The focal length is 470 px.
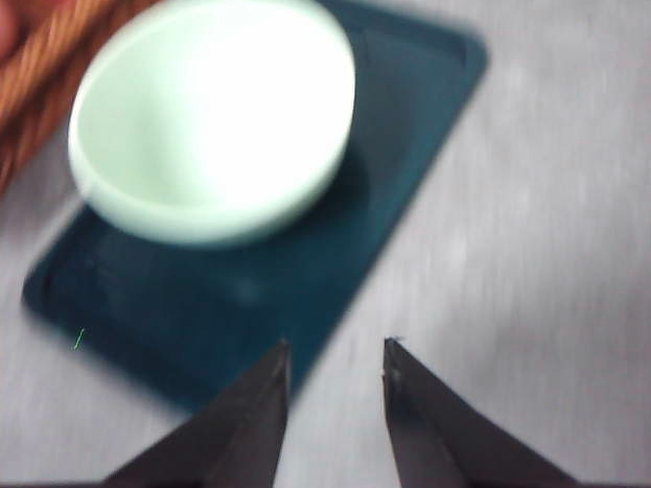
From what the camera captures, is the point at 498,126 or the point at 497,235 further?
the point at 498,126

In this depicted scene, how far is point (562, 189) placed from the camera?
238 millimetres

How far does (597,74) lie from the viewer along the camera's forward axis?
258 mm

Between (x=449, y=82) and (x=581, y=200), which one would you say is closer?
(x=581, y=200)

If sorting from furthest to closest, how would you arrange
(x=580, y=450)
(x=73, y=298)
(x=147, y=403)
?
(x=73, y=298)
(x=147, y=403)
(x=580, y=450)

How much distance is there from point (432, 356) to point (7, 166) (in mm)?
262

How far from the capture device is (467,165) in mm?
250

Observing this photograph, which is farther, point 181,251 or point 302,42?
point 181,251

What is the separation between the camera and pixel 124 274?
0.254 m

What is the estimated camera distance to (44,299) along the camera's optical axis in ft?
0.831

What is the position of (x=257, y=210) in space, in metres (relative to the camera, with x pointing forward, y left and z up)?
(0.190, 0.027, 0.013)

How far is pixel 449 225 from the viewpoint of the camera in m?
0.240

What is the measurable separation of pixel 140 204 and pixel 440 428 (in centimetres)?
16.7

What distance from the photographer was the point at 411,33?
11.14 inches

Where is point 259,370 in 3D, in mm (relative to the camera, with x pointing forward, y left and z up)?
(106, 15, -28)

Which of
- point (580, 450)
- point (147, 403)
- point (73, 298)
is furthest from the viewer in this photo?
point (73, 298)

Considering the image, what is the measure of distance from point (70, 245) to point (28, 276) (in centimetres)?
2.6

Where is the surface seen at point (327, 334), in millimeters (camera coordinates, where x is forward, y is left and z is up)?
(223, -1, -43)

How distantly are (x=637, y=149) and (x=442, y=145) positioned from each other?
0.098 m

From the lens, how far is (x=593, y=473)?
0.193m

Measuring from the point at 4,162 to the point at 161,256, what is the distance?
11.2 cm

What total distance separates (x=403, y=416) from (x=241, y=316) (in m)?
0.150

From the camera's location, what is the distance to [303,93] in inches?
9.61
